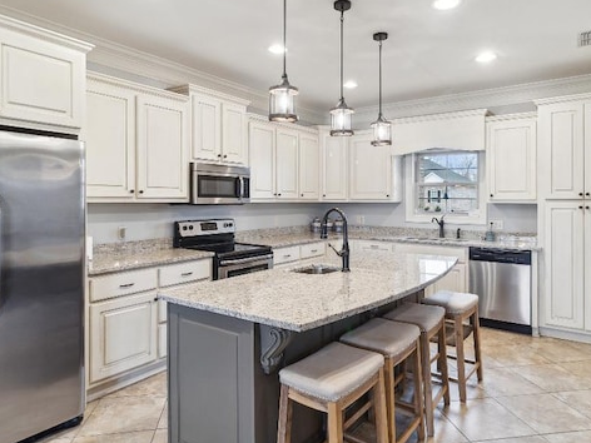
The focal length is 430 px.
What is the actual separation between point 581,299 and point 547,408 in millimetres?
1719

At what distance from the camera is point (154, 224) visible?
160 inches

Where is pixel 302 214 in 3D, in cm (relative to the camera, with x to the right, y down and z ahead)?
(10, -9, 603)

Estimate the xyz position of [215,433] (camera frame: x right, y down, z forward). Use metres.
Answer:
(-0.37, 0.98, 1.95)

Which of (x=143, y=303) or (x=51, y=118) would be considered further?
(x=143, y=303)

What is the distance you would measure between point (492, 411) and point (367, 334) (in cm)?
126

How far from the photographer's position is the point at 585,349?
3944 mm

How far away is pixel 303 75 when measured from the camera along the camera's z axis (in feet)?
14.7

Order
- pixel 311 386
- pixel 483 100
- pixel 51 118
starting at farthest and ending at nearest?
pixel 483 100
pixel 51 118
pixel 311 386

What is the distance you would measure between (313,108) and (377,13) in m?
2.94

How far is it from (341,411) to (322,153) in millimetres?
4357

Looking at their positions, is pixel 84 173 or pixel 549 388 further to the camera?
pixel 549 388

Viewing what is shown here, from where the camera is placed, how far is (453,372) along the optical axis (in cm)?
339

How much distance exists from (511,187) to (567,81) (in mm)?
1219

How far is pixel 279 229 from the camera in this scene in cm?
562

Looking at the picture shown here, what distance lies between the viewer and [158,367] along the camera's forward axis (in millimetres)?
3511

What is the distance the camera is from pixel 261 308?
1.80 meters

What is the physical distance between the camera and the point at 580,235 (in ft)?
13.4

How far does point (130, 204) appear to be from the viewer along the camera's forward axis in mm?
3876

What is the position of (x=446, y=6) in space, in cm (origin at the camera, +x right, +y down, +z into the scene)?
(102, -145, 293)

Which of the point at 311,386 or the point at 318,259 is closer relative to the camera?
the point at 311,386

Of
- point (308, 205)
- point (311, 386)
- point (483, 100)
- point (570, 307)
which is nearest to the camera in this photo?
point (311, 386)

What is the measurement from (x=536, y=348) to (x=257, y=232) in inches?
126
